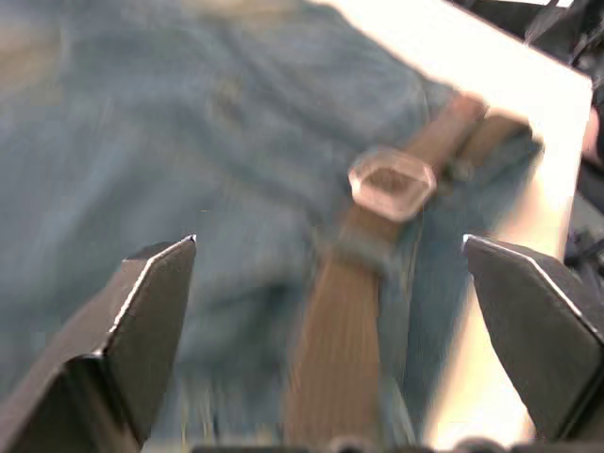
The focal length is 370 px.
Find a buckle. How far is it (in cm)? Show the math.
Position in the image: (392, 182)
Opposite edges: (352, 164), (426, 200)
Apparent size = √((426 − 352)² + (200 − 164)²) = 82 px
Real size ≈ 5.1 cm
Depth = focal length × real size / apparent size = 370 × 5.1 / 82 = 23.0 cm
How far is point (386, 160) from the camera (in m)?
0.243
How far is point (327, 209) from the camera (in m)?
0.220
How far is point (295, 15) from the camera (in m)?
0.409
